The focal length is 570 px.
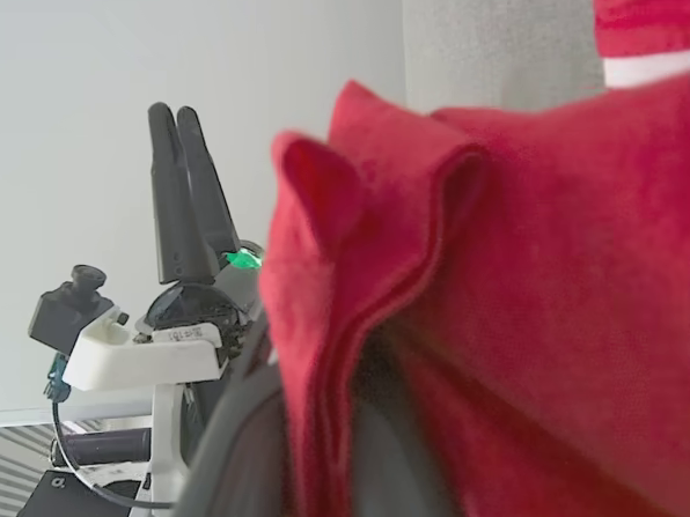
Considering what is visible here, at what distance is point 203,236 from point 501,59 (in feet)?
0.552

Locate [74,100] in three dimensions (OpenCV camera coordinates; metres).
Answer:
(-0.357, -0.210, 0.726)

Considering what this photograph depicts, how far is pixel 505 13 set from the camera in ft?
0.883

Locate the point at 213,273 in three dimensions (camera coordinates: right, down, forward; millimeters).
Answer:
(-65, 7, 274)

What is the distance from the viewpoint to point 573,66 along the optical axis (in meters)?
0.214

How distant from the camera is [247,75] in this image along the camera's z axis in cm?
73.9

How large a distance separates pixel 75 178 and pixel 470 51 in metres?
0.616

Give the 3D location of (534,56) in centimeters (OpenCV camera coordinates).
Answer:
(8.0, -8.7, 24.4)

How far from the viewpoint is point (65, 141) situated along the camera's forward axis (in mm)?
738

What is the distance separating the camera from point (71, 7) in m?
0.695

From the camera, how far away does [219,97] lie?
745 millimetres

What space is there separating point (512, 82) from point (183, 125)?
15.7 centimetres

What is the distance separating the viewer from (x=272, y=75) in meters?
0.743

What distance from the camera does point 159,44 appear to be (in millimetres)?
719

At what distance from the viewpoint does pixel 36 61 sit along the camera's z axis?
2.322 feet
